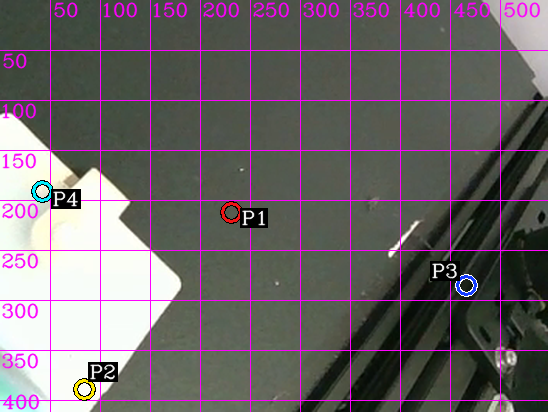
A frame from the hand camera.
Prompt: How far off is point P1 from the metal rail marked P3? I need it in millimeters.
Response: 176 mm

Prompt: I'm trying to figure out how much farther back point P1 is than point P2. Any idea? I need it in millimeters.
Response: 79 mm

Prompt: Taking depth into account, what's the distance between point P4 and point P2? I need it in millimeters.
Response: 77 mm

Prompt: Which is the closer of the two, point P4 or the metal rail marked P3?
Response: point P4

